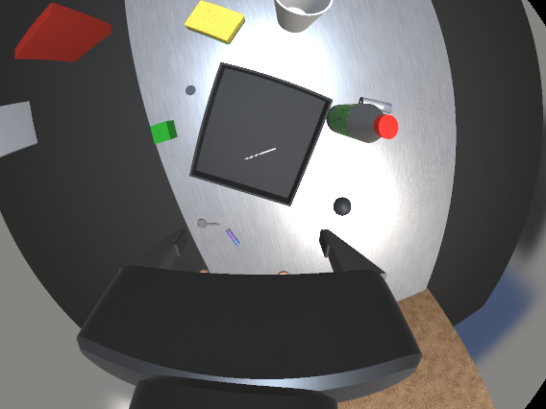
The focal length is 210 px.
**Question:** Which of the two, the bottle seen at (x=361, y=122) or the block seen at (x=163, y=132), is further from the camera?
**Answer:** The block

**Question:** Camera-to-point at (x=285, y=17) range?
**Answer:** 22.7 cm

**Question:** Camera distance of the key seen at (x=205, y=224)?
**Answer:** 44.7 cm

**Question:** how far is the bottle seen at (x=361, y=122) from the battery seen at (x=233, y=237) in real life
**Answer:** 35.0 cm

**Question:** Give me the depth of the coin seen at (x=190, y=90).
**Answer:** 32.7 cm

